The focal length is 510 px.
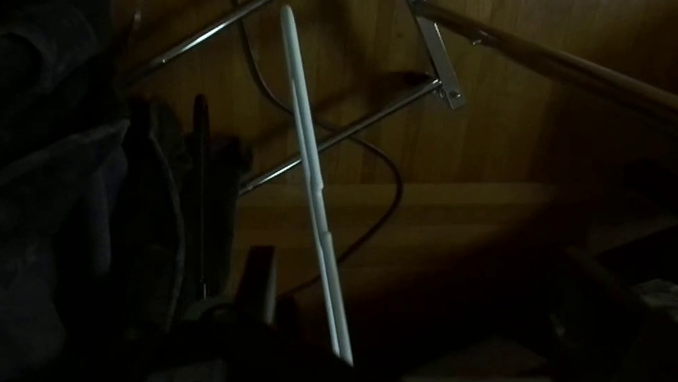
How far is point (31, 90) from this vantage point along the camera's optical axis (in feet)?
1.85

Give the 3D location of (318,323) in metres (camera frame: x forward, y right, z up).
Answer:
(1.193, -0.049, -0.310)

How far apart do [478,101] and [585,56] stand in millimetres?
224

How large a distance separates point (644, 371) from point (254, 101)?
2.966 ft

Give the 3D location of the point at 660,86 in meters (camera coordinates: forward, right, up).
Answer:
(1.094, 0.658, 0.213)

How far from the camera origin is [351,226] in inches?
43.08

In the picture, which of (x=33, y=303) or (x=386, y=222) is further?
(x=386, y=222)

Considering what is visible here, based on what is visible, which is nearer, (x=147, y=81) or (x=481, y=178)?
(x=147, y=81)

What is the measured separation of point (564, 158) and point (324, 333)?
0.66 meters

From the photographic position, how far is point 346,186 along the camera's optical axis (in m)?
1.05

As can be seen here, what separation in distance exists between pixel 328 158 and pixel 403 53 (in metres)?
0.24

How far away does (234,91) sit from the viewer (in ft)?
3.06

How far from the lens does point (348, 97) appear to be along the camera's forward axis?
98.1cm

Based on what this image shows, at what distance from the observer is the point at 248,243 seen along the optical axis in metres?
1.07

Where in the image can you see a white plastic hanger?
(312, 178)

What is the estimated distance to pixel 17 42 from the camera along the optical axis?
0.56 metres

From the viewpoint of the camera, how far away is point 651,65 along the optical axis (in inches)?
42.07

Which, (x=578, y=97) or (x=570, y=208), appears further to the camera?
(x=570, y=208)
